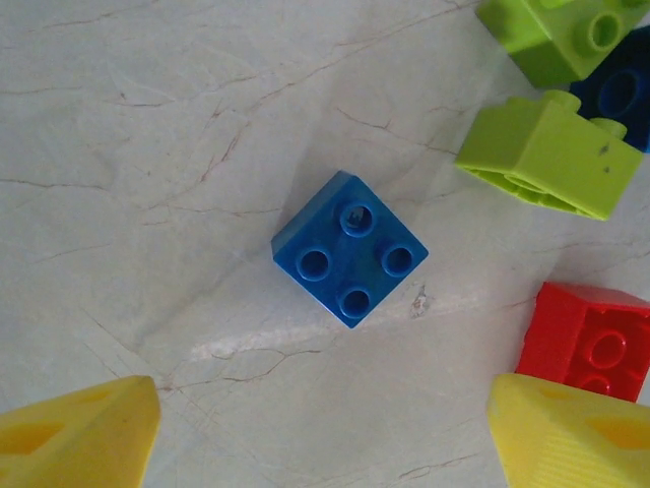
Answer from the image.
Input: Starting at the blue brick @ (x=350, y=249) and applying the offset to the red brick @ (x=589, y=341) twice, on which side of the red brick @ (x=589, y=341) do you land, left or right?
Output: right
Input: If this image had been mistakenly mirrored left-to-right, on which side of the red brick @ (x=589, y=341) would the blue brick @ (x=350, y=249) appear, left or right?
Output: right
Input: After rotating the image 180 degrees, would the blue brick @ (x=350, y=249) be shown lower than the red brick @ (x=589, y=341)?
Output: yes
